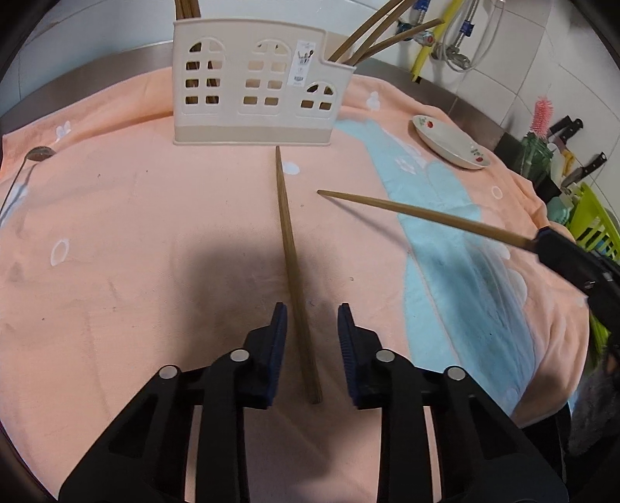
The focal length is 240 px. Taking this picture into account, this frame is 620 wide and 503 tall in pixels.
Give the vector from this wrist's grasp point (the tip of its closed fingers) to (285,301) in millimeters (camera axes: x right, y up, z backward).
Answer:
(-16, 4, -12)

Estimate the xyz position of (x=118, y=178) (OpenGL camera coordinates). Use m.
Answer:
(-0.188, 0.070, -0.167)

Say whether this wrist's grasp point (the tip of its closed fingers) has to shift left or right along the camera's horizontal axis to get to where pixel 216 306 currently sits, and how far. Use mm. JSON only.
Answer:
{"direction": "left", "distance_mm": 55}

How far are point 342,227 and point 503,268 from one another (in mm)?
209

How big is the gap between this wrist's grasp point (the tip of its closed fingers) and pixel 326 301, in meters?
0.021

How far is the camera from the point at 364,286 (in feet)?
0.531

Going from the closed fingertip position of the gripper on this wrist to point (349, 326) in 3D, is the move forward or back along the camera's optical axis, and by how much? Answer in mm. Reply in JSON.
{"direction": "back", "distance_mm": 32}

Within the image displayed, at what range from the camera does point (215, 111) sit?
0.200 m

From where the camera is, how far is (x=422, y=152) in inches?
14.17

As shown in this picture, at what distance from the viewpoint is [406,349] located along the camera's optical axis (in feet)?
0.458

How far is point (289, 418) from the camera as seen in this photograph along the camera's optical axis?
0.330 feet

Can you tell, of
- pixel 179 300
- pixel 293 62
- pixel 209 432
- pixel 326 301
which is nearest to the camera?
pixel 209 432

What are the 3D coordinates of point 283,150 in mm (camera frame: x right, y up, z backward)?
(-31, 111, -248)

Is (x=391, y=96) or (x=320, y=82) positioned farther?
(x=391, y=96)

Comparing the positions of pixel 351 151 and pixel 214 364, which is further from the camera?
pixel 351 151

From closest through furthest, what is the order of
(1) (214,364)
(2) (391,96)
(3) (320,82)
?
(1) (214,364) < (3) (320,82) < (2) (391,96)

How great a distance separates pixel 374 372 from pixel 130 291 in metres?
0.144

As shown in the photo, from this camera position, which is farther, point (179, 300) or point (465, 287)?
point (465, 287)

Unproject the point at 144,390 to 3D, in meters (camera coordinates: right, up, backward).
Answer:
(-0.054, -0.045, -0.052)

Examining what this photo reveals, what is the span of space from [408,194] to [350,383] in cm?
23.2

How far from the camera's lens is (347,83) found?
21.3 centimetres

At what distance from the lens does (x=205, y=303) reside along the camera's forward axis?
12.8cm

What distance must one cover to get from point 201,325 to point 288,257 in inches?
2.87

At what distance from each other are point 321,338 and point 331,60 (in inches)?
9.98

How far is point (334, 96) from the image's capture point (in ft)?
0.734

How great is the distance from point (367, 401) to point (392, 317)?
94 millimetres

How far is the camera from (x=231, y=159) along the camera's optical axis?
0.216m
